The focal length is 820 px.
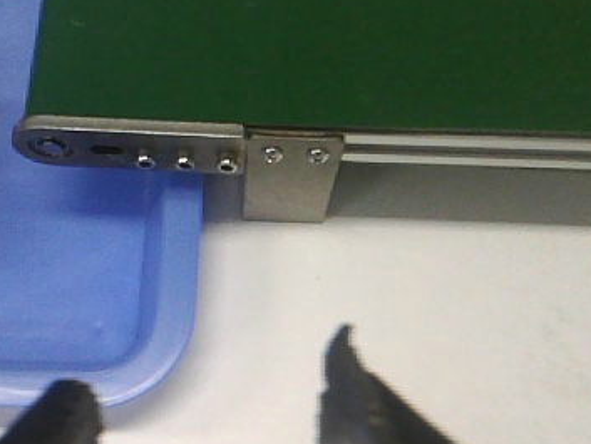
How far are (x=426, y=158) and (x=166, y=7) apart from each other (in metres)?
0.11

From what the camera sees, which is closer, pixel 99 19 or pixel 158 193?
pixel 99 19

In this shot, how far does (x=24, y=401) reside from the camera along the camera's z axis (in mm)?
281

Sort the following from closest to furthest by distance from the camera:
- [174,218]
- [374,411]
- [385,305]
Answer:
[374,411]
[174,218]
[385,305]

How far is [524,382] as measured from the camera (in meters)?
0.32

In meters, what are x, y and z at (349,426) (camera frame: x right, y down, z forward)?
(0.007, 0.026, 0.107)

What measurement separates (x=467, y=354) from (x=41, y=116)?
0.601 feet

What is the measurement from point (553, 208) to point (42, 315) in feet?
0.70

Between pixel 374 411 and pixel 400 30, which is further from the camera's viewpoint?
pixel 400 30

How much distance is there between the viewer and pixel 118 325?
32.0 cm

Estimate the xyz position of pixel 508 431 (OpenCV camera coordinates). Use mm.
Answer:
(78, 78, 315)

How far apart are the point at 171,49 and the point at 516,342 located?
172 millimetres

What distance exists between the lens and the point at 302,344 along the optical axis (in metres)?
0.32

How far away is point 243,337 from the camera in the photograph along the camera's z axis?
0.32 metres

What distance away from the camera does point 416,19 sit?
0.30 metres

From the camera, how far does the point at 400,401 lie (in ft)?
0.34

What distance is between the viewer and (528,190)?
1.169 ft

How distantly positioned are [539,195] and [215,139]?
150 mm

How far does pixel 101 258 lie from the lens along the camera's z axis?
1.081ft

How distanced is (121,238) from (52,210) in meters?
0.03

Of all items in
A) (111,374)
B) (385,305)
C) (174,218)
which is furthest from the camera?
(385,305)

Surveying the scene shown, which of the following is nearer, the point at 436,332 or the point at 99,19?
the point at 99,19

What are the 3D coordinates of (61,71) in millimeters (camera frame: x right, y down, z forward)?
(-83, -54, 286)
